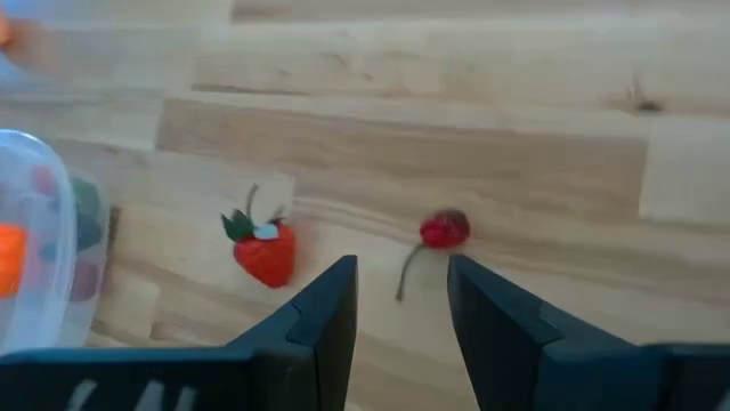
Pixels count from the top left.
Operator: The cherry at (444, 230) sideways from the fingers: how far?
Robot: right 0.9 in
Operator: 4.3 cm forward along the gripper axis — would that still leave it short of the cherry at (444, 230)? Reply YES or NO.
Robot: YES
